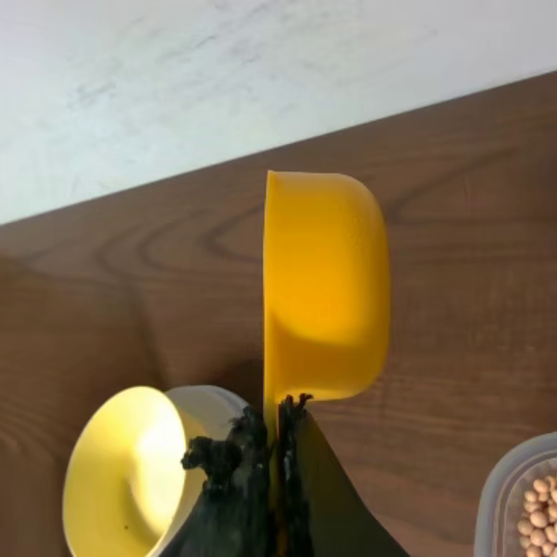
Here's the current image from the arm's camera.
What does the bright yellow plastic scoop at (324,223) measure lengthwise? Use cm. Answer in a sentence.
Based on the photo, the length of the bright yellow plastic scoop at (324,223) is estimated at 4.8 cm.
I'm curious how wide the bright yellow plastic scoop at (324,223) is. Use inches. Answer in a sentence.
The bright yellow plastic scoop at (324,223) has a width of 1.0 in.
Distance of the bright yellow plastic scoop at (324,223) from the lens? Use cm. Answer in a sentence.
The bright yellow plastic scoop at (324,223) has a depth from the camera of 10.4 cm.
